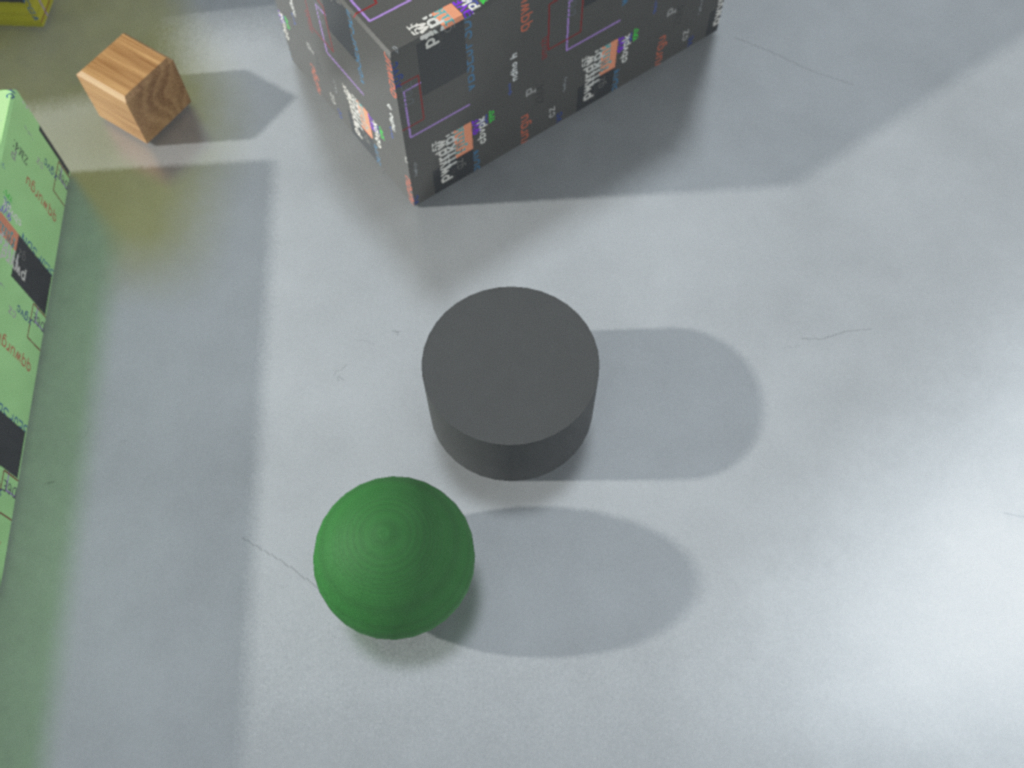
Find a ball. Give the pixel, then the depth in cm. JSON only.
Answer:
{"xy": [394, 558], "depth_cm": 22.1}

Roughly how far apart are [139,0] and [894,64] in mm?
270

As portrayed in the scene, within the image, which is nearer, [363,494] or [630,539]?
[363,494]

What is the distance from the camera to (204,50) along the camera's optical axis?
0.342m

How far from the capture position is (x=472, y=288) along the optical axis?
0.978ft

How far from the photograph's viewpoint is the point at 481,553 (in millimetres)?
262

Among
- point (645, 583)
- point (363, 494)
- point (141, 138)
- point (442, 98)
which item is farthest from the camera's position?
point (141, 138)

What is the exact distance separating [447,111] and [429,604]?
0.472ft

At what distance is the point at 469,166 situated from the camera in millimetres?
313

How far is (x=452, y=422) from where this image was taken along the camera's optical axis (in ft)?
0.819

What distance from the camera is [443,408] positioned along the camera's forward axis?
251 millimetres

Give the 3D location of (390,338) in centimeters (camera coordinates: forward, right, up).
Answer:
(29.1, -3.6, 1.4)

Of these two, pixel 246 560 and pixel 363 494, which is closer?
pixel 363 494

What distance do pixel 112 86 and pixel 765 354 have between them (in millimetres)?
219

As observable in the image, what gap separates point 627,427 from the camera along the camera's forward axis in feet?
0.910

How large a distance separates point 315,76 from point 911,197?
0.199m

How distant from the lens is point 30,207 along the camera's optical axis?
0.947ft

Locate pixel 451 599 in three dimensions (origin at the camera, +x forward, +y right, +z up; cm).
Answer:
(23.0, -1.4, -5.1)
